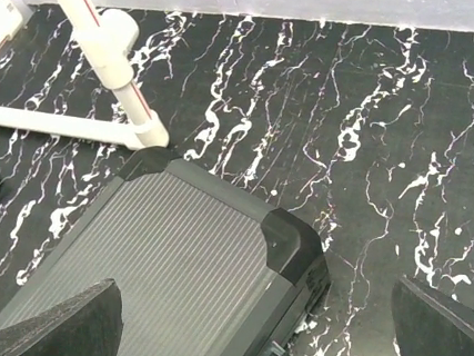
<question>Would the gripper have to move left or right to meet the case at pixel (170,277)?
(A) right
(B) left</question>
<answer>(B) left</answer>
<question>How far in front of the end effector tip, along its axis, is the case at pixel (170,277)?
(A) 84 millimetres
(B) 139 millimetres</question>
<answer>(B) 139 millimetres</answer>
